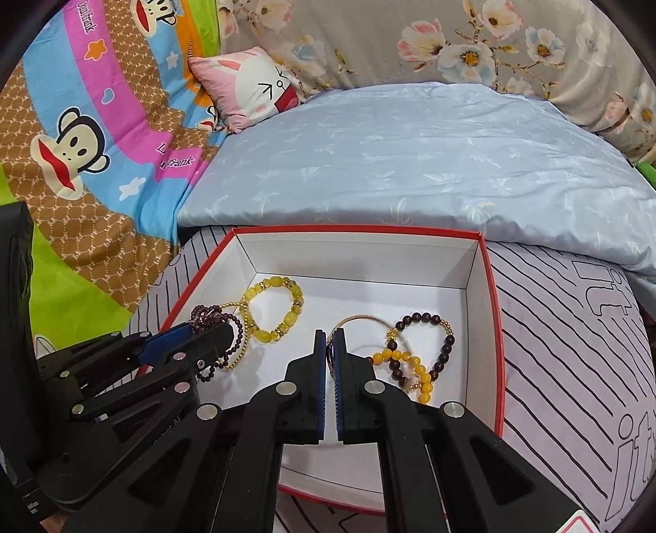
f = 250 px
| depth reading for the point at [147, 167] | 397 mm |
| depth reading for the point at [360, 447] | 143 mm |
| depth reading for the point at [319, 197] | 297 mm |
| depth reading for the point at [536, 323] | 165 mm |
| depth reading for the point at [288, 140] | 493 mm |
